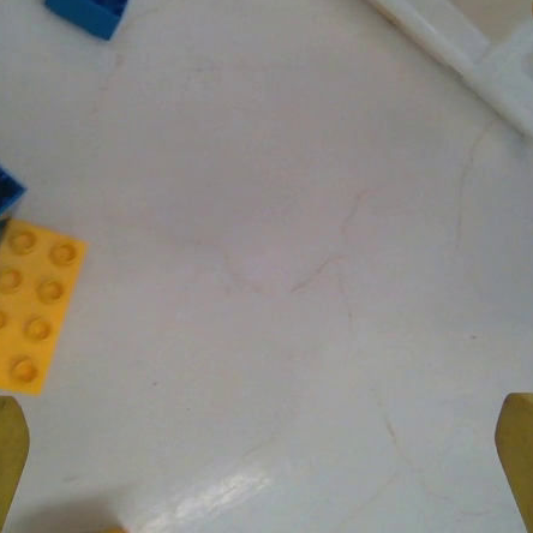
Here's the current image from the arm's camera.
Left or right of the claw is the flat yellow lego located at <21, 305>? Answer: My answer: left.
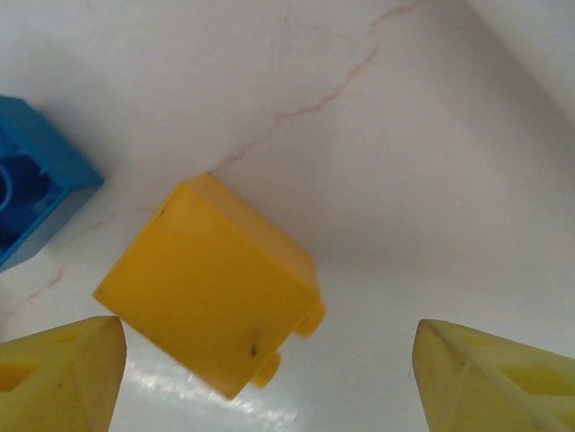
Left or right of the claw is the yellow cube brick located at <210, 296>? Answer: My answer: left.
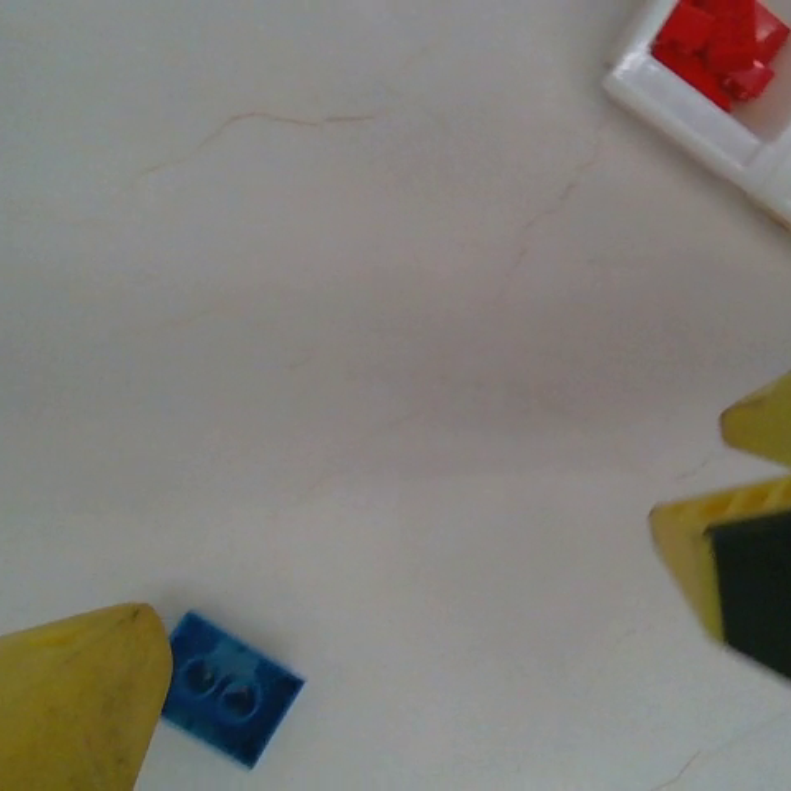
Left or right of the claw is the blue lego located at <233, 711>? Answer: My answer: left.
